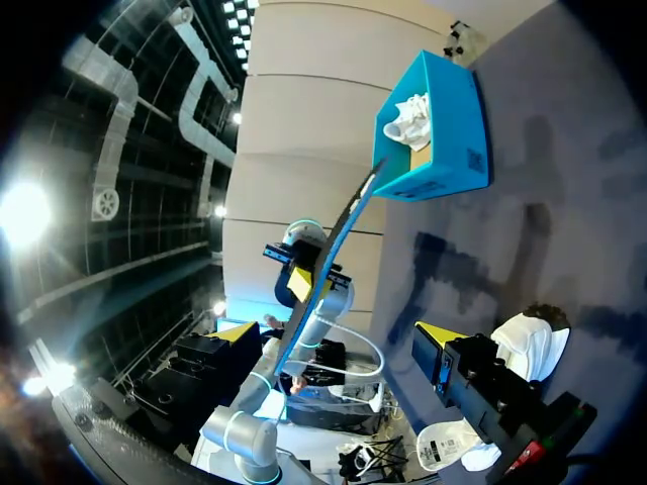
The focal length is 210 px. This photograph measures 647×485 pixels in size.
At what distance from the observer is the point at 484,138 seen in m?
0.307

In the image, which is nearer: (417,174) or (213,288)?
(417,174)

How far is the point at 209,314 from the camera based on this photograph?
5.346 m

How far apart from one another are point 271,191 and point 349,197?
2.300 ft

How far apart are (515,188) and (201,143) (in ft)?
19.090

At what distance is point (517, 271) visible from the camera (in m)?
0.248

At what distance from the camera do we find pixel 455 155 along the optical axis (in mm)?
301

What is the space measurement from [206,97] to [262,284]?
5.025 metres

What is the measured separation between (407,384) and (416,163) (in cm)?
69.5

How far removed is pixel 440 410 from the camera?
343mm

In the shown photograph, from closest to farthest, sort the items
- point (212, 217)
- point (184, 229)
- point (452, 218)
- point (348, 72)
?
point (452, 218) < point (348, 72) < point (184, 229) < point (212, 217)

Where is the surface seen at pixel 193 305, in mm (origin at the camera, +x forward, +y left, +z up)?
(4713, 3954, -1568)

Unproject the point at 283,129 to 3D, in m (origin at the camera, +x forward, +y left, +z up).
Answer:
(1.667, 0.491, 1.074)

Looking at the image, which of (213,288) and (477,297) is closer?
(477,297)

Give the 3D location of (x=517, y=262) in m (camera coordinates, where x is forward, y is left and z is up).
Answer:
(0.250, -0.286, -0.022)

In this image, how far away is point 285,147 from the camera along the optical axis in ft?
5.687

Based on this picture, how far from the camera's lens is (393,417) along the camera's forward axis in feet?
5.908

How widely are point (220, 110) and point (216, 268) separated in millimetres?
4467

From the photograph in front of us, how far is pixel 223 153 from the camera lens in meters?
4.885

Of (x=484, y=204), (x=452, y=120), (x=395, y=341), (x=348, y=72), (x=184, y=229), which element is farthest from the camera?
(x=184, y=229)

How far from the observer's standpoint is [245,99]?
1490 millimetres

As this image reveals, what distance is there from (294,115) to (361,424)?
3859 millimetres

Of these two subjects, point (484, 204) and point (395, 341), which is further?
point (395, 341)
